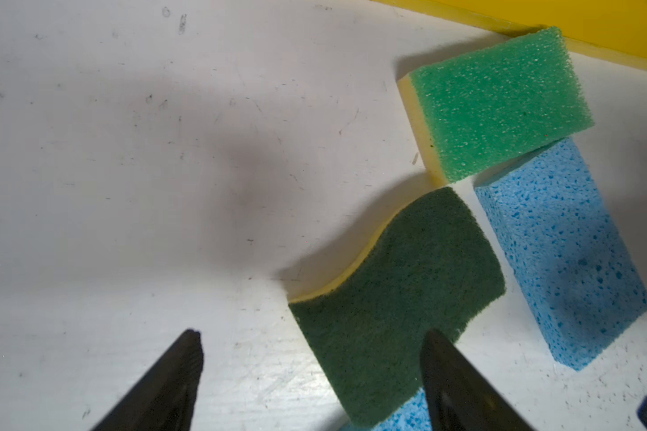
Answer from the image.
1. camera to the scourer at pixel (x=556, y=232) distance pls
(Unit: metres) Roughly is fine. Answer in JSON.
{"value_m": 0.19}
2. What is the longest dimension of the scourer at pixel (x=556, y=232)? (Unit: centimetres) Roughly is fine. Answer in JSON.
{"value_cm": 12}
